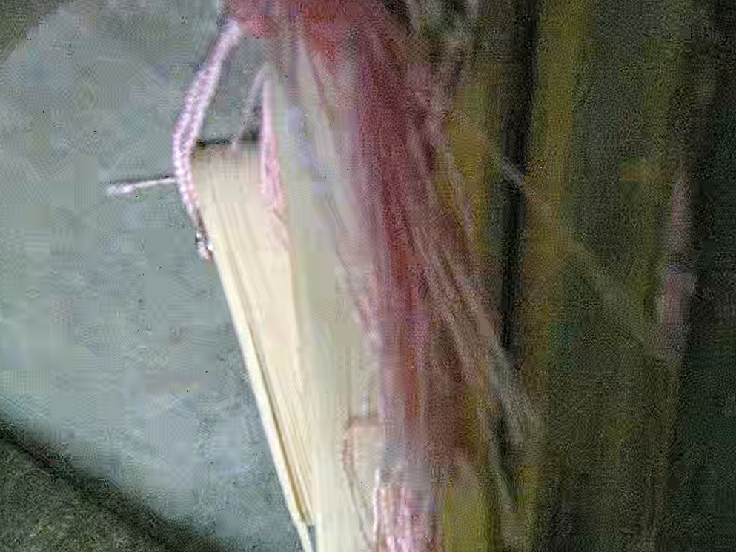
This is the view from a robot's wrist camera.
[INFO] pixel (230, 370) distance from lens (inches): 5.7
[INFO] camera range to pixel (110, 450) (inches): 7.4
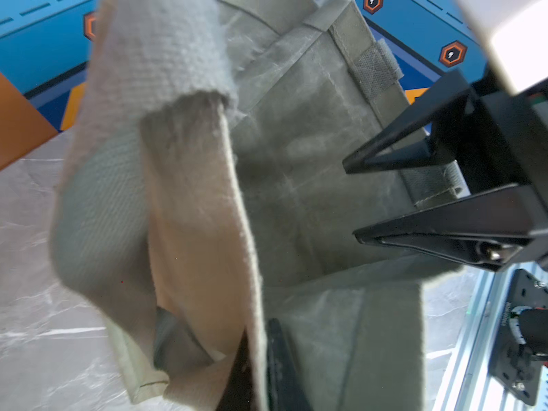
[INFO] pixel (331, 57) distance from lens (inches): 8.3
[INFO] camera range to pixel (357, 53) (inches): 8.0
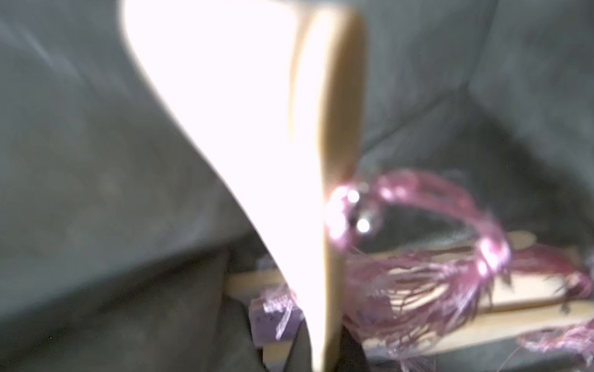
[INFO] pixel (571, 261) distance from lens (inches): 7.1
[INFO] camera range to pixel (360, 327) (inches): 5.0
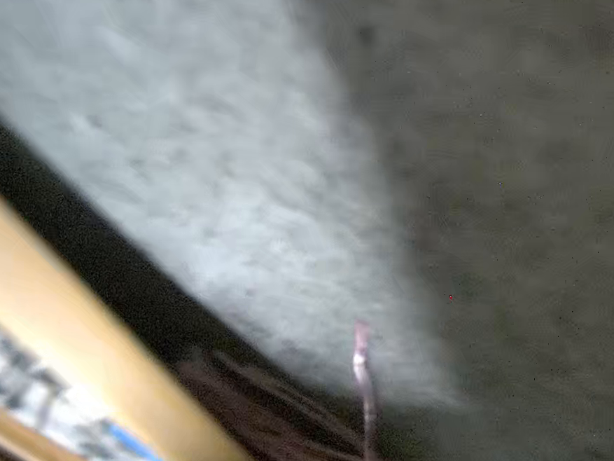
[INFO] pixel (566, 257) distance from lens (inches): 2.3
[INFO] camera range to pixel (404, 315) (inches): 2.7
